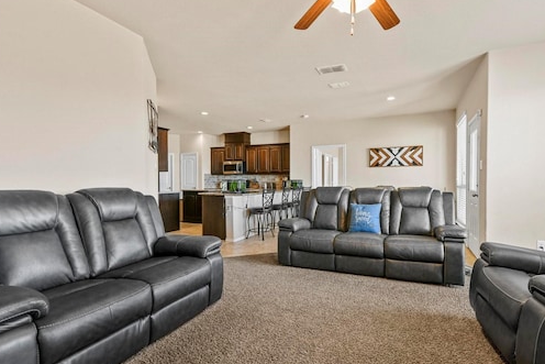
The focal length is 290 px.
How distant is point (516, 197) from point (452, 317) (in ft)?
6.56

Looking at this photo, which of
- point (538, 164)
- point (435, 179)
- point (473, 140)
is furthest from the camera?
point (435, 179)

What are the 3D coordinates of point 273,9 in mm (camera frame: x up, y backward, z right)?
(1613, -2734, 21)

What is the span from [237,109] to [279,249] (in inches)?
144

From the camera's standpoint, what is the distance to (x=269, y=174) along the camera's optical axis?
910 cm

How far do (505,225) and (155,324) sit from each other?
388 centimetres

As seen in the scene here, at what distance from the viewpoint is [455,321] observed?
2162 mm

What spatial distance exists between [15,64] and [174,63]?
189cm

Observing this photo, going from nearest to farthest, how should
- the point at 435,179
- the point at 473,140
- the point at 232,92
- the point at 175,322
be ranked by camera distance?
the point at 175,322
the point at 473,140
the point at 232,92
the point at 435,179

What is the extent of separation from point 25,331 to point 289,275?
99.6 inches

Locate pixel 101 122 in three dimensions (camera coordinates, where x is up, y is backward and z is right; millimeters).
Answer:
(584, -3050, -1666)

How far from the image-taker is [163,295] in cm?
205

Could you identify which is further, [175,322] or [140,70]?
[140,70]

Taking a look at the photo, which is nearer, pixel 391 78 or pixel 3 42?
pixel 3 42

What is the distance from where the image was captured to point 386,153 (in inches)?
275

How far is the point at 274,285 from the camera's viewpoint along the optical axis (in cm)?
316

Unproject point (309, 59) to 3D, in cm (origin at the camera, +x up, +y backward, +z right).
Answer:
(163, -387, 51)

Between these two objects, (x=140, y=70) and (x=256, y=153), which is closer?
(x=140, y=70)

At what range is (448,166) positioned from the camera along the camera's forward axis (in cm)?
640

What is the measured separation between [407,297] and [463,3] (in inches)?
109

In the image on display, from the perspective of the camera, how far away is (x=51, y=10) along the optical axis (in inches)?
104

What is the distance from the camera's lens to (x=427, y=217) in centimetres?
349

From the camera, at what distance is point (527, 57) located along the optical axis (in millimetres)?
3178
